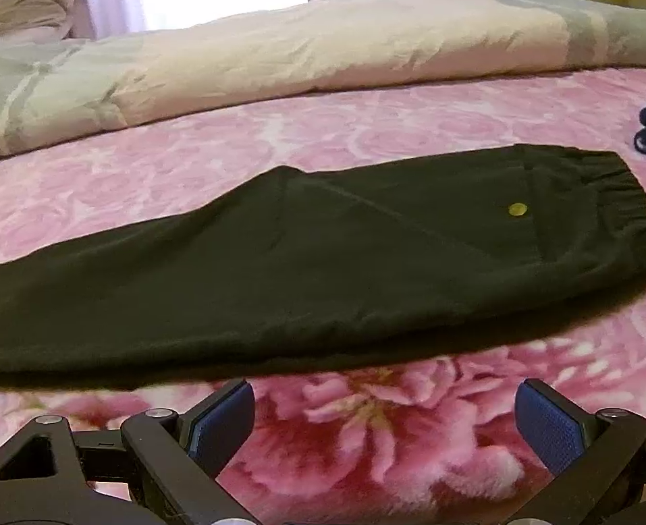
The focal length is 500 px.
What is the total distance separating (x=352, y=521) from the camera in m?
0.238

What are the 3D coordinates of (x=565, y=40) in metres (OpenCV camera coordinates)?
(0.462, -0.438, 0.835)

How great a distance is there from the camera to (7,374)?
1.142 feet

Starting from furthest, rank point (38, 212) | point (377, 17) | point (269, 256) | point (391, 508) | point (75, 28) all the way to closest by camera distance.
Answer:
1. point (75, 28)
2. point (377, 17)
3. point (38, 212)
4. point (269, 256)
5. point (391, 508)

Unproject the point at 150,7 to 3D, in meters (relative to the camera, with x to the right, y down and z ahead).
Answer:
(-0.746, -1.056, 1.840)

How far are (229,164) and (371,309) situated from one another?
15.73 inches

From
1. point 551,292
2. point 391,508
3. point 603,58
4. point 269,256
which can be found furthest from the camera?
point 603,58

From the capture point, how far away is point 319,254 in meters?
0.402

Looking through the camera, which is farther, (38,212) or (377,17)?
(377,17)

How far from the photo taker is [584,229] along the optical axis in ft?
1.131

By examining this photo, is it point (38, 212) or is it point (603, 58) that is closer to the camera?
point (38, 212)

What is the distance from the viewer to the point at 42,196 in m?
0.669

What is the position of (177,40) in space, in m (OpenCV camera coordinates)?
(-0.346, -0.507, 1.052)

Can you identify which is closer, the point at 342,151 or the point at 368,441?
the point at 368,441

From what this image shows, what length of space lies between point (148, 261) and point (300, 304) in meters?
0.164

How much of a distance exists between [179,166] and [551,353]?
549mm

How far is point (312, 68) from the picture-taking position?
84.3cm

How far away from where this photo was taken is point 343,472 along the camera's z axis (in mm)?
253

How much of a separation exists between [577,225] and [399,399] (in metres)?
0.194

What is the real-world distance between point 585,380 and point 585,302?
0.079m

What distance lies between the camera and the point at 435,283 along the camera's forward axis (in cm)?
33.6

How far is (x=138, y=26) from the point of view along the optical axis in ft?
6.182

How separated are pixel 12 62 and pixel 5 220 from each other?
0.672 meters
